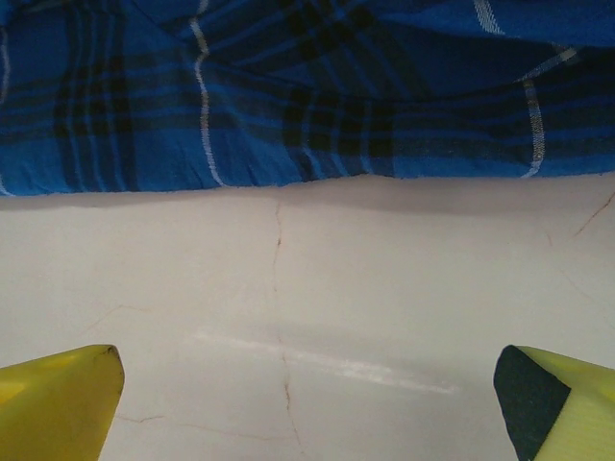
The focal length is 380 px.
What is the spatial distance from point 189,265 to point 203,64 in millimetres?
95

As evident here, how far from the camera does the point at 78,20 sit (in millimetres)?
178

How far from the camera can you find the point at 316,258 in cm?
17.2

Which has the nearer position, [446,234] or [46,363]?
[46,363]

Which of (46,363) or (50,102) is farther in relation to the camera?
(50,102)

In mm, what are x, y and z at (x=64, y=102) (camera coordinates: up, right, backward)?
(62, -116, -181)

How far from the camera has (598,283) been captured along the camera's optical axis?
5.55 inches

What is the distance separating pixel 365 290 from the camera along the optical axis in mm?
167

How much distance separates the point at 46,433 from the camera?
69 mm

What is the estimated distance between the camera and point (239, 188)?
0.179m

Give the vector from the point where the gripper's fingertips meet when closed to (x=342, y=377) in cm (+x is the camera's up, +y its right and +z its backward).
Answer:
(-3.5, 1.6, -8.0)

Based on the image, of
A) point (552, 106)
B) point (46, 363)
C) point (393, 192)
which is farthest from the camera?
point (393, 192)

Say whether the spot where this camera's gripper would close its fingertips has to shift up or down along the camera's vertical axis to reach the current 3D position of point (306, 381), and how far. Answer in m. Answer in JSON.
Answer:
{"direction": "down", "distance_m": 0.039}

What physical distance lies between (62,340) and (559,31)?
273mm

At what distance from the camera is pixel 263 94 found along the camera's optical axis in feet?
0.477

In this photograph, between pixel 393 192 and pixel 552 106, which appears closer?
pixel 552 106

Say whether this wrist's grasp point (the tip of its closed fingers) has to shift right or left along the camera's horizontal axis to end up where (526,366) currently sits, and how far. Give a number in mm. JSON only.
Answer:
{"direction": "right", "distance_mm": 47}

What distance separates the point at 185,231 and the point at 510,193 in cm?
14.7

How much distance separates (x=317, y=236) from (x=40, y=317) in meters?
0.180

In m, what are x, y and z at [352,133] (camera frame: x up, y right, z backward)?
(0.034, 0.016, -0.134)

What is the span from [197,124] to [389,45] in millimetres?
84

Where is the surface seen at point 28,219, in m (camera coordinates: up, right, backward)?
(0.007, -0.163, -0.219)

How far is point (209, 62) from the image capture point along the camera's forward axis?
155 mm

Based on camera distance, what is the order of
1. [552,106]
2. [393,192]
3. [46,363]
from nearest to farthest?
[46,363]
[552,106]
[393,192]

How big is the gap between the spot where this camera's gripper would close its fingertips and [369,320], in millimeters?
79

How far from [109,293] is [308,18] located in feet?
0.565

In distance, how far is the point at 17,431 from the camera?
0.205 feet
